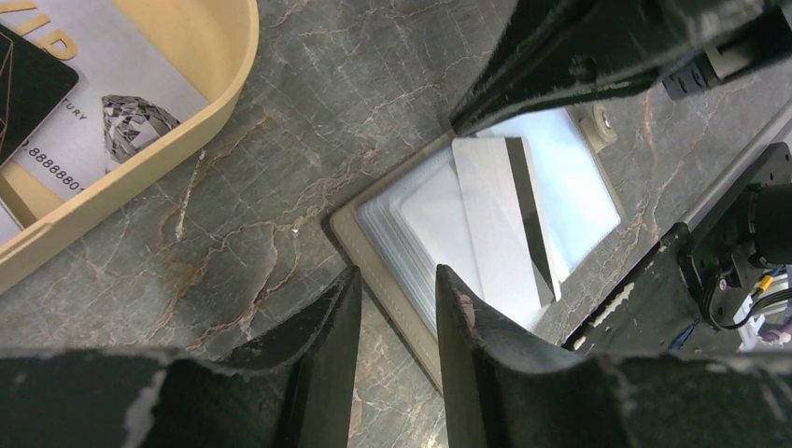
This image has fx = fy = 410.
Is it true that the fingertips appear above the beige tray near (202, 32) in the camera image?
no
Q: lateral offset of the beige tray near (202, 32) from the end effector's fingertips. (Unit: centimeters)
6.9 to the left
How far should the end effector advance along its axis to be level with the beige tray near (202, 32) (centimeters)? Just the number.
6.4
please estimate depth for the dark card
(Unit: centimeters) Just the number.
11.6
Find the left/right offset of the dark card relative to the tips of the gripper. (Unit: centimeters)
10.3 to the left
